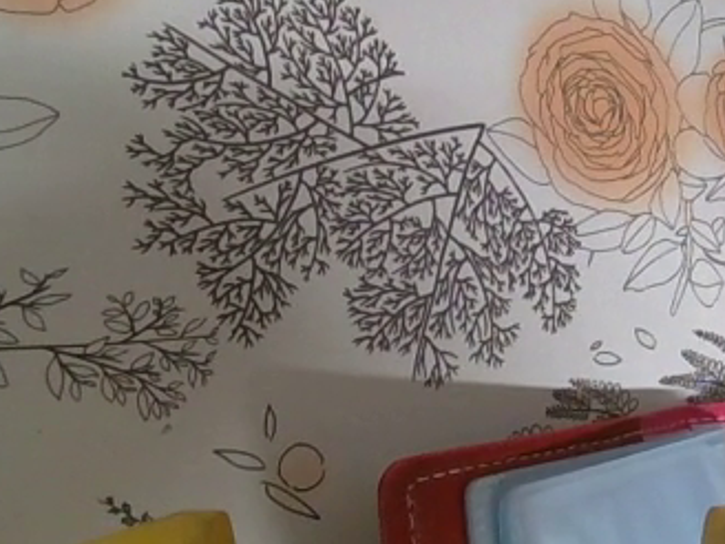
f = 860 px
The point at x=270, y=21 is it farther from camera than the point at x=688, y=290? no
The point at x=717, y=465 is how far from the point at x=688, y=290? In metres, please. I get 0.040 meters.
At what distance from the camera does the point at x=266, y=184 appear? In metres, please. I'd say 0.139 meters.
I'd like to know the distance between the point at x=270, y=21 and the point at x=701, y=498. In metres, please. My estimate is 0.107 meters.
